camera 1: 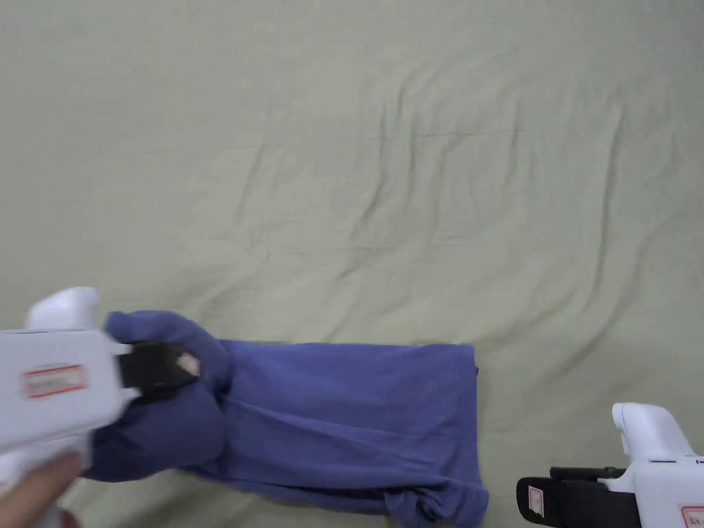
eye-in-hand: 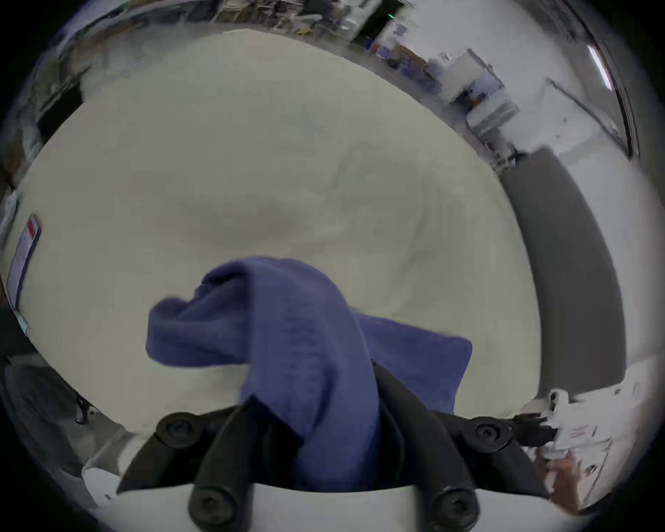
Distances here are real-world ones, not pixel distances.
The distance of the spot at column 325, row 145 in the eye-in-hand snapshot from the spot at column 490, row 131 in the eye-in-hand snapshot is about 23.6 ft.
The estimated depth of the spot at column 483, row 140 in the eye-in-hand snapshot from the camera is 14.8 ft.
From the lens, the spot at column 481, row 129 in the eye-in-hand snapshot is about 13.6 ft away.
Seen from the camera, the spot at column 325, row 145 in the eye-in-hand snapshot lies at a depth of 1.3 ft.
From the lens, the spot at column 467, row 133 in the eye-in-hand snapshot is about 14.6 ft away.
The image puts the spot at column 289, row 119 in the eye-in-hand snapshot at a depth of 1.3 ft.
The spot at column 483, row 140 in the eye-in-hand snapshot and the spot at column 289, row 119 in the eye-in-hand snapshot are 24.4 ft apart.
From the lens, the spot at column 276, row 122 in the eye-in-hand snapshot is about 1.2 ft away.
